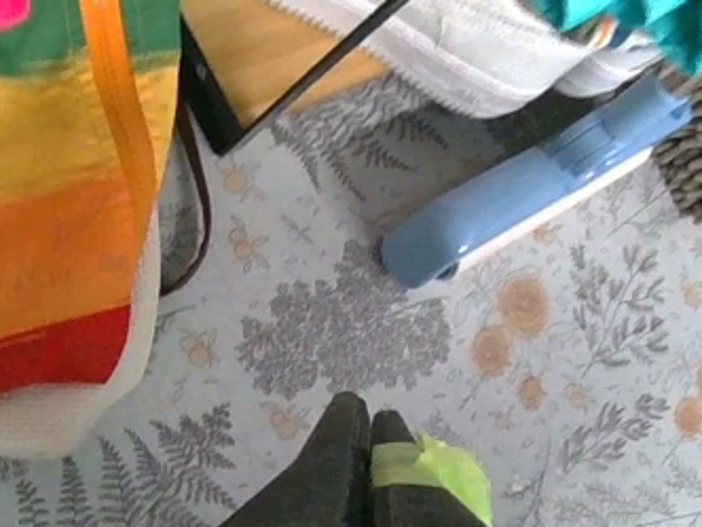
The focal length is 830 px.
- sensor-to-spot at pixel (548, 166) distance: 475 millimeters
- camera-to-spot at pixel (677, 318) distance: 602 millimeters
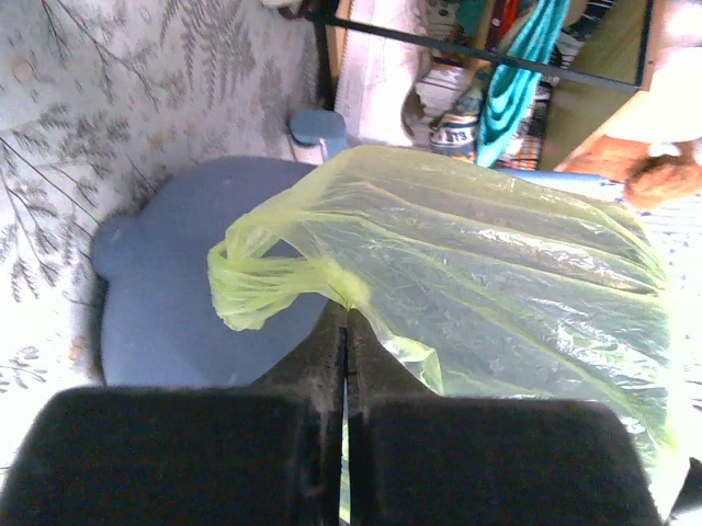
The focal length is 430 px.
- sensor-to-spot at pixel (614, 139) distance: 574 millimeters
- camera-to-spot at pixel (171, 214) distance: 224 millimeters
